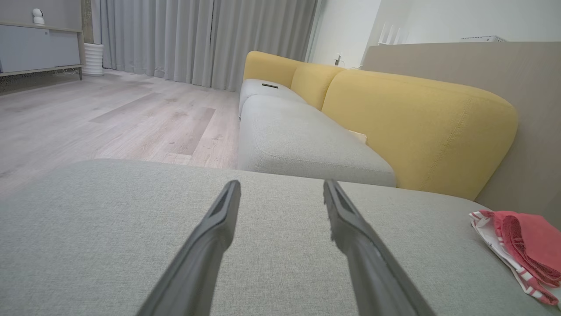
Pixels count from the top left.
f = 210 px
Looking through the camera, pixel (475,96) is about 66 cm away.
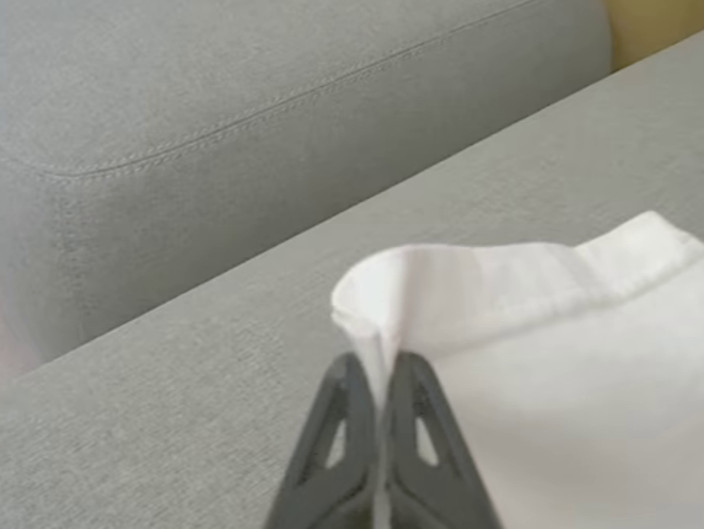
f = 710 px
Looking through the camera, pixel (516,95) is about 61 cm away.
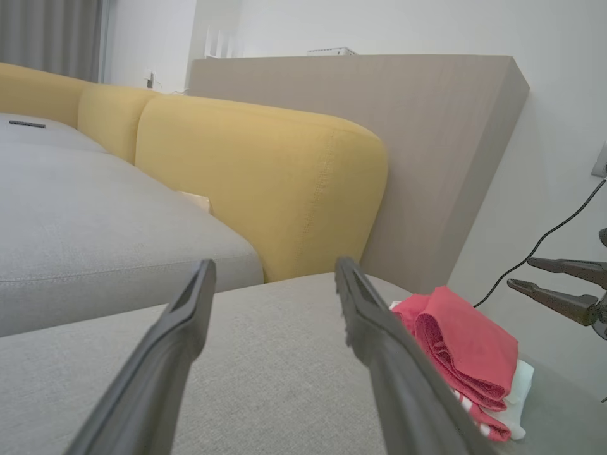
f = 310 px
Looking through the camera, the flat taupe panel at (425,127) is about 84 cm away.
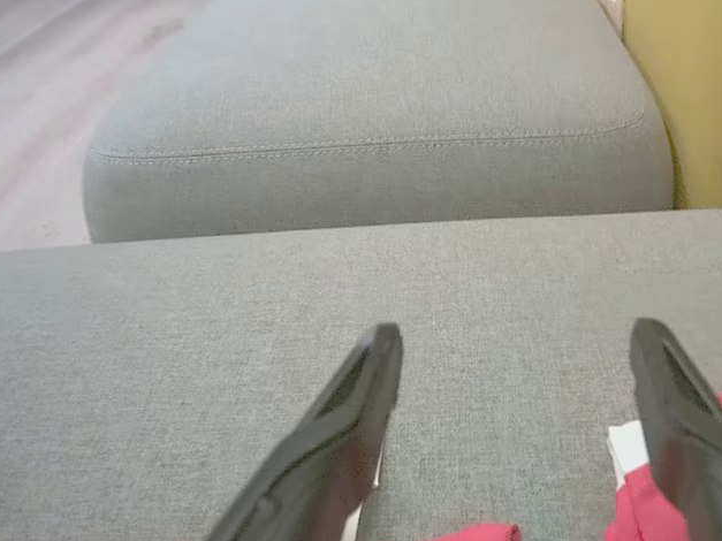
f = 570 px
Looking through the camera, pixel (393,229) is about 37 cm away.
